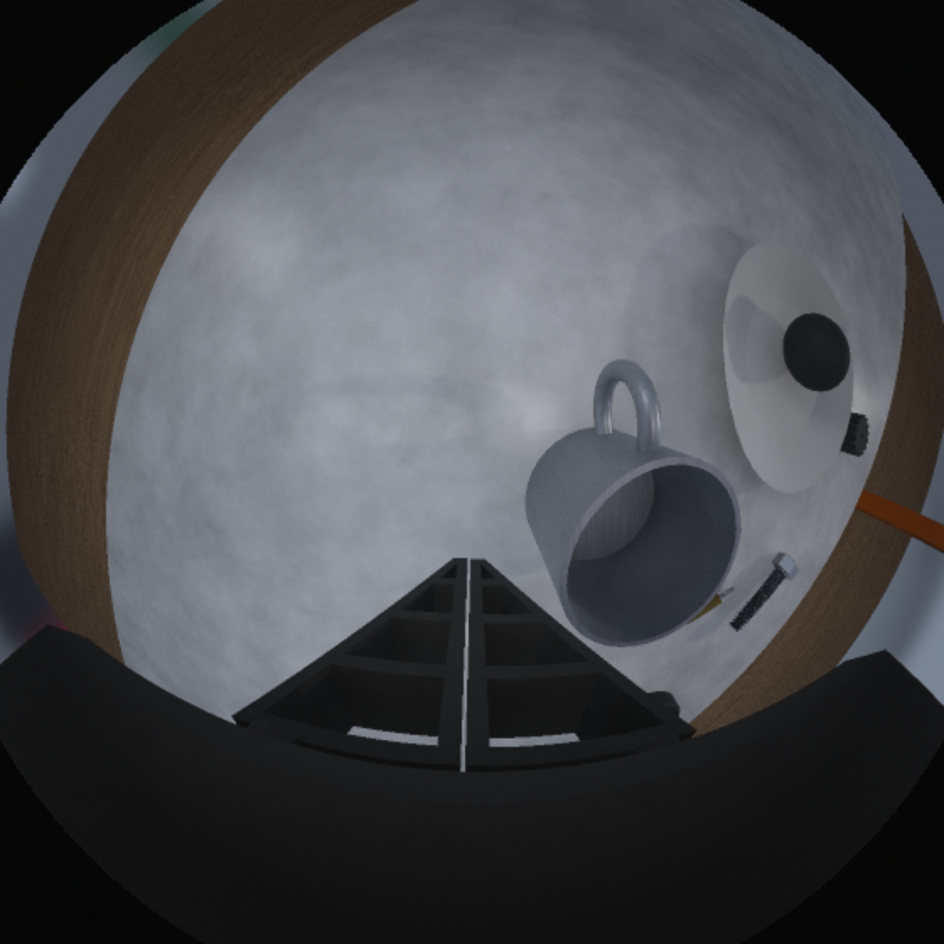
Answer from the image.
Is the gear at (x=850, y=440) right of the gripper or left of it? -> right
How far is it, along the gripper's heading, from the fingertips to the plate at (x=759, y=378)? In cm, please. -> ~10.7 cm
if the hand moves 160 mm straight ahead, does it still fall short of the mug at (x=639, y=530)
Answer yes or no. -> no
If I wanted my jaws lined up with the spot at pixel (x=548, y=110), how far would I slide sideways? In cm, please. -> 5.3 cm right
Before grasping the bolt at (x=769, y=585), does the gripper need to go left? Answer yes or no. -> no
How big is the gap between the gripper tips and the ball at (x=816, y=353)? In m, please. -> ~0.249 m
